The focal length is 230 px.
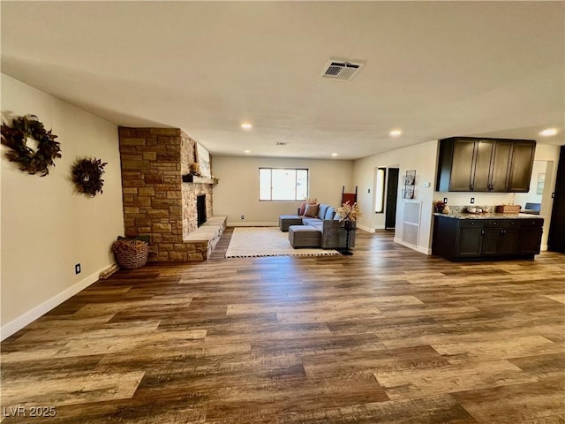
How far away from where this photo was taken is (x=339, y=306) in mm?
2781

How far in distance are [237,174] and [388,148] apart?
473 centimetres

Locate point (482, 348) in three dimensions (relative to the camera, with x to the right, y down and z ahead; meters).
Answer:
(1.80, 1.23, 2.10)

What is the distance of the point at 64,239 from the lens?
2803mm

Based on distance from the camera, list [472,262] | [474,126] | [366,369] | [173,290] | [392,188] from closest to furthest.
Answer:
[366,369], [173,290], [474,126], [472,262], [392,188]

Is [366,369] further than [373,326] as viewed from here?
No

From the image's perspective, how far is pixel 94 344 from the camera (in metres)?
2.06

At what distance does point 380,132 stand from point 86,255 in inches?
198

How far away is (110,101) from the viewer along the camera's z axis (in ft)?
9.13

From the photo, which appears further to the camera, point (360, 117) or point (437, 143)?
point (437, 143)

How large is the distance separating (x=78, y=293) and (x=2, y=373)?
4.56ft

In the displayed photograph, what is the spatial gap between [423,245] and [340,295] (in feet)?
10.4

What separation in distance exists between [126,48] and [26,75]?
51.9 inches

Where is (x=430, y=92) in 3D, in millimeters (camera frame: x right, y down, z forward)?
(1523, -1232, 2395)

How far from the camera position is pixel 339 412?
4.82 ft

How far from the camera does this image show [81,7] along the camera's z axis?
1.31 meters

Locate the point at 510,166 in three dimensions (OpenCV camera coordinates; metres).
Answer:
(4.74, -0.94, 4.83)

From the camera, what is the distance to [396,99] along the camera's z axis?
2.61m

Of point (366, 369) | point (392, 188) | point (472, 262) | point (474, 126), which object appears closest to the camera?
point (366, 369)

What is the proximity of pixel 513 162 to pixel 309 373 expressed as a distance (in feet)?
19.6

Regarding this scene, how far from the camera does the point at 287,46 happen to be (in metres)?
1.66

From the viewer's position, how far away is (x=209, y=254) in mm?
4676

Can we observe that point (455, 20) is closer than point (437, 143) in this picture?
Yes
